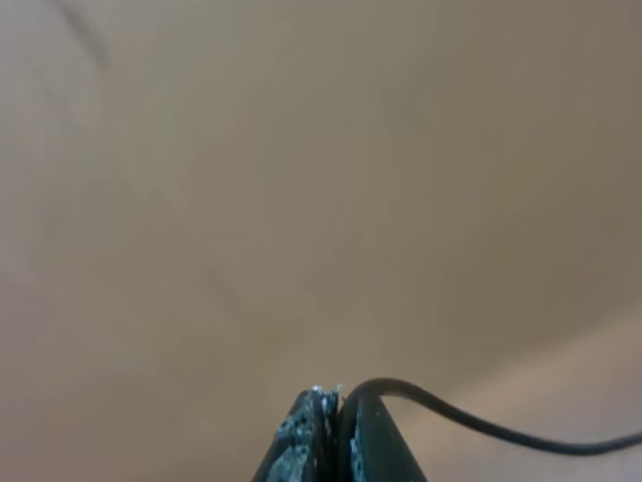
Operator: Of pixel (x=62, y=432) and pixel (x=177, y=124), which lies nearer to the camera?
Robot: Pixel (x=177, y=124).
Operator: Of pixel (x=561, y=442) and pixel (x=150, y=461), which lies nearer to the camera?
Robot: Pixel (x=561, y=442).
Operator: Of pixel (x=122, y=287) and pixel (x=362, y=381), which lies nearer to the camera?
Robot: Pixel (x=122, y=287).
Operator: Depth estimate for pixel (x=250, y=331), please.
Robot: 22.4 inches.
